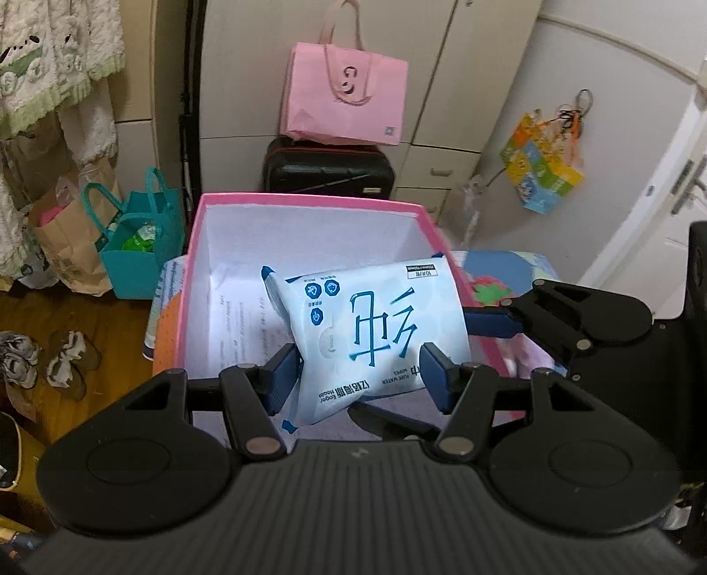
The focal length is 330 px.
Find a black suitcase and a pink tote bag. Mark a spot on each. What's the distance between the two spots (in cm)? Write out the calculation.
Black suitcase: at (300, 166), depth ~ 80.4 cm
Pink tote bag: at (342, 94), depth ~ 77.1 cm
Difference across the image ~ 21.9 cm
Depth difference = 80.4 - 77.1 = 3.3 cm
Distance = sqrt(difference across the image**2 + depth difference**2) = sqrt(21.9**2 + 3.3**2) = 22.1 cm
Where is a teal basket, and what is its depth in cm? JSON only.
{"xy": [133, 272], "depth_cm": 71.8}
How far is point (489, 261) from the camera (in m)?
0.472
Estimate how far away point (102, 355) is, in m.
0.815
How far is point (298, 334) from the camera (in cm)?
14.7
